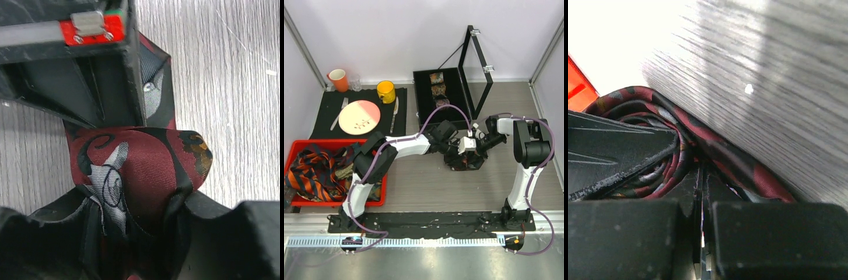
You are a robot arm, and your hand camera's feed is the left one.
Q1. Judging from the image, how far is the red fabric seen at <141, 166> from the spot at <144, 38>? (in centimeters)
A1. 10.4

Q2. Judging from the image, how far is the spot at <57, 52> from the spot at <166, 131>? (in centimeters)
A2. 5.4

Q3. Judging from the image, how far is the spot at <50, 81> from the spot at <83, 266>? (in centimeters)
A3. 7.7

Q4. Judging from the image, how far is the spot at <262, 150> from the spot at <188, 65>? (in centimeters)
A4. 8.5

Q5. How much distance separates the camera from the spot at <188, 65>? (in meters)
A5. 0.166

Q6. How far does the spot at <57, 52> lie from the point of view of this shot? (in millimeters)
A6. 77

